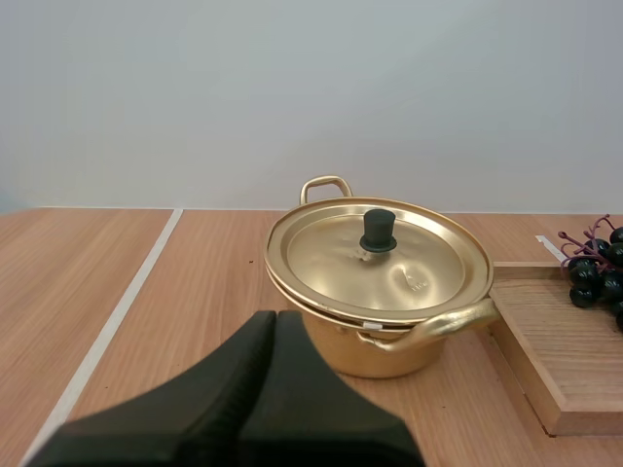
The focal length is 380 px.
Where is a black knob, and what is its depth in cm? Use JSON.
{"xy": [379, 230], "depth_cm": 27.3}
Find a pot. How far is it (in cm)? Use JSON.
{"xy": [381, 292], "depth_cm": 24.7}
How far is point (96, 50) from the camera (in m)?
0.40
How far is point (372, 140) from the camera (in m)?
0.46
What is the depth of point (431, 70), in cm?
41.5
